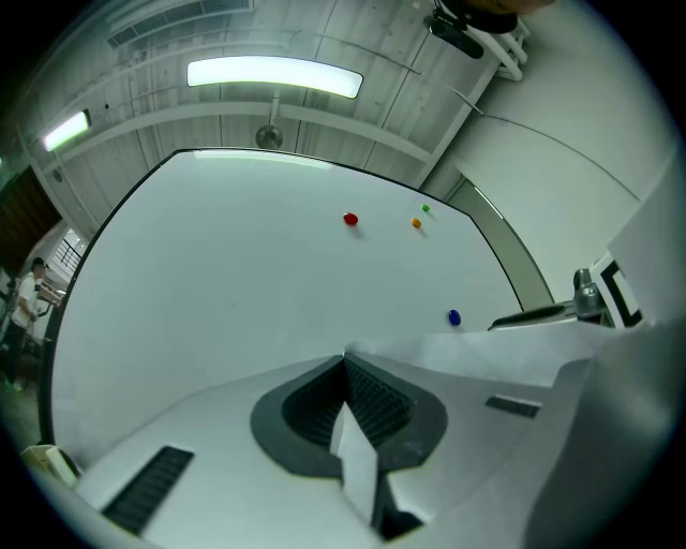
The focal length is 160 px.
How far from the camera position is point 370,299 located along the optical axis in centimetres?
22.7

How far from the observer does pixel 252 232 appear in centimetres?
22.7

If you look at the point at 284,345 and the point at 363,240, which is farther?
the point at 363,240

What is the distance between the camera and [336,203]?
33.0cm

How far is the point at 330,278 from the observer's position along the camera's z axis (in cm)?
22.5

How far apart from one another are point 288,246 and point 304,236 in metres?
0.03

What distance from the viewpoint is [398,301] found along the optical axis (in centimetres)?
24.0

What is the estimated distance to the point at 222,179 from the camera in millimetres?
272

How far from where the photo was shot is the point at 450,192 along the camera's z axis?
1.62 m

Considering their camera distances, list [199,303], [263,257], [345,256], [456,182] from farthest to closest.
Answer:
[456,182] → [345,256] → [263,257] → [199,303]

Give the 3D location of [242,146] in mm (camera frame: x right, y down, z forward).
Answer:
(-911, -1168, 1101)

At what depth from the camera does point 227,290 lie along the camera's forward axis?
172 mm

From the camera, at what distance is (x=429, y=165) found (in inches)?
56.47

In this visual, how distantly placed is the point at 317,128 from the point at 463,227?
1.48 m

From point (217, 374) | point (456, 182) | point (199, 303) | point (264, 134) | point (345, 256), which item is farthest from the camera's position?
point (456, 182)

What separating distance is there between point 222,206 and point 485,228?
78.56 inches

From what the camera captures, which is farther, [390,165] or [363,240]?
[390,165]

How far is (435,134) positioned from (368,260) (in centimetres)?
196.5

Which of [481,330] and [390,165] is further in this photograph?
[390,165]

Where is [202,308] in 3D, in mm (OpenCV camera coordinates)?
(-163, 39, 150)

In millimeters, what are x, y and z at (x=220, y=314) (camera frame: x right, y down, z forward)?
(-139, 46, 155)

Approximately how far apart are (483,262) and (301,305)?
59.3 cm

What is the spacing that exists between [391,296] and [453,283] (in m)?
0.18
